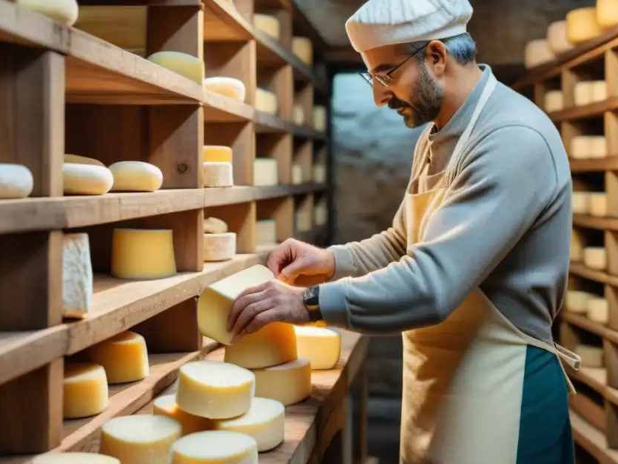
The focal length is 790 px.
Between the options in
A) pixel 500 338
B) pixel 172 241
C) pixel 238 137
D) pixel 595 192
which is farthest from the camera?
pixel 595 192

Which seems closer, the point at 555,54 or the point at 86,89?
the point at 86,89

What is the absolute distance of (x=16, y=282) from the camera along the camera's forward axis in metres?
1.47

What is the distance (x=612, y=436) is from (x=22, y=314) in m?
3.09

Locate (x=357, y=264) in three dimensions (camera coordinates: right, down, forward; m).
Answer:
(0.15, 0.10, 2.36)

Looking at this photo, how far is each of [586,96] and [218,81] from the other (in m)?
2.18

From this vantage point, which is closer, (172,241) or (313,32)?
(172,241)

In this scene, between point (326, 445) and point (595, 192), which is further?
point (595, 192)

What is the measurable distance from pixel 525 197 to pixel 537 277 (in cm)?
24

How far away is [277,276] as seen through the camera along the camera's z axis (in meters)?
2.25

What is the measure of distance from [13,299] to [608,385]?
3071mm

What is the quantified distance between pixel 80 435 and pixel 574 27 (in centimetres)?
339

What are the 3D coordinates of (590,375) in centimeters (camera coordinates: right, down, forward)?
(142, 73, 394)

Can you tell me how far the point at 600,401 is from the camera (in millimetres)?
4215

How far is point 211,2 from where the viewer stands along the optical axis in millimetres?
2491

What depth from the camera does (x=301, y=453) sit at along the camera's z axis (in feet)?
5.70

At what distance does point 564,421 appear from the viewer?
202 cm

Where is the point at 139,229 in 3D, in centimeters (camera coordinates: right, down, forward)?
(-49, -1, 230)

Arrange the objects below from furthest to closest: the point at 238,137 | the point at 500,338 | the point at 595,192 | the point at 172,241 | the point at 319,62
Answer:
the point at 319,62 → the point at 595,192 → the point at 238,137 → the point at 172,241 → the point at 500,338

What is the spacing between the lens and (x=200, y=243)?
2.41 metres

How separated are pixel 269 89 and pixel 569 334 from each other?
216cm

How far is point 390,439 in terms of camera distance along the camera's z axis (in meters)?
5.16

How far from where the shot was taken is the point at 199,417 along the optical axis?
167 cm
